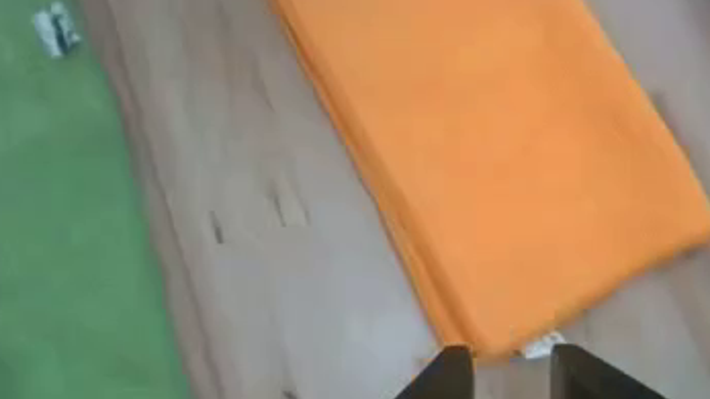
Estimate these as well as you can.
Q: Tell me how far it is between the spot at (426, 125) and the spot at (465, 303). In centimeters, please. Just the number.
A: 9
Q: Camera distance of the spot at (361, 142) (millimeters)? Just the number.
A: 304
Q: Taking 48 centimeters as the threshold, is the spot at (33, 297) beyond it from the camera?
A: no
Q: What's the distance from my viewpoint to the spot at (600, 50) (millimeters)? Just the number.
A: 342
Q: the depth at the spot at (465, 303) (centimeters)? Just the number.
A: 28
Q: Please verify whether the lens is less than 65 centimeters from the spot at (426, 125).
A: yes
